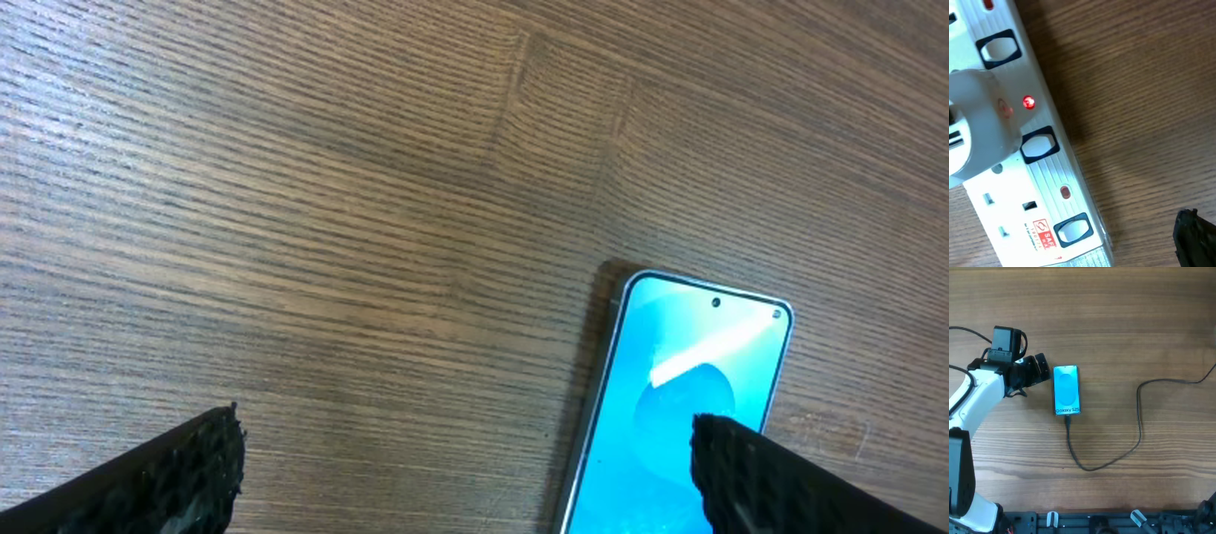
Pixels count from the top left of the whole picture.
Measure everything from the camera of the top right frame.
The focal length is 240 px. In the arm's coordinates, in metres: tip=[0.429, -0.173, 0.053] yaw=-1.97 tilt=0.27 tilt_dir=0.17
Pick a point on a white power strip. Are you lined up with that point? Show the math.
White power strip: at (1047, 193)
Where the gripper would land: (1070, 181)
Offset right in the image ~ -0.013 m
Offset up in the image ~ -0.006 m
Image right, in the arm's axes = (cos(yaw), sin(yaw)) = (cos(-1.97), sin(-1.97)) = (-0.389, -0.921)
Image up, in the arm's axes = (-sin(yaw), cos(yaw)) = (0.921, -0.389)
Move = offset right * image right + offset up * image up = -0.013 * (-0.389, -0.921) + (-0.006) * (0.921, -0.389) = (0.000, 0.014) m
Target = tip + move = (0.429, -0.173) + (0.000, 0.014) = (0.429, -0.159) m
Distance to move = sqrt(0.000**2 + 0.014**2) = 0.014 m
Lined up (within 0.02 m)? 0.014 < 0.02, so yes
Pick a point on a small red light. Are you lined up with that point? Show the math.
Small red light: at (1028, 102)
Where the gripper would land: (1070, 181)
Offset right in the image ~ -0.024 m
Offset up in the image ~ 0.043 m
Image right, in the arm's axes = (cos(yaw), sin(yaw)) = (cos(-1.97), sin(-1.97)) = (-0.389, -0.921)
Image up, in the arm's axes = (-sin(yaw), cos(yaw)) = (0.921, -0.389)
Move = offset right * image right + offset up * image up = -0.024 * (-0.389, -0.921) + 0.043 * (0.921, -0.389) = (0.049, 0.005) m
Target = tip + move = (0.429, -0.173) + (0.049, 0.005) = (0.478, -0.168) m
Distance to move = sqrt(0.049**2 + 0.005**2) = 0.049 m
Lined up (within 0.02 m)? 0.049 >= 0.02, so no
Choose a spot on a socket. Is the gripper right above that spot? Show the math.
Socket: at (1062, 248)
Where the gripper would land: (1070, 181)
Offset right in the image ~ -0.004 m
Offset up in the image ~ -0.040 m
Image right, in the arm's axes = (cos(yaw), sin(yaw)) = (cos(-1.97), sin(-1.97)) = (-0.389, -0.921)
Image up, in the arm's axes = (-sin(yaw), cos(yaw)) = (0.921, -0.389)
Move = offset right * image right + offset up * image up = -0.004 * (-0.389, -0.921) + (-0.040) * (0.921, -0.389) = (-0.035, 0.019) m
Target = tip + move = (0.429, -0.173) + (-0.035, 0.019) = (0.394, -0.154) m
Distance to move = sqrt((-0.035)**2 + 0.019**2) = 0.040 m
Lined up (within 0.02 m)? 0.040 >= 0.02, so no
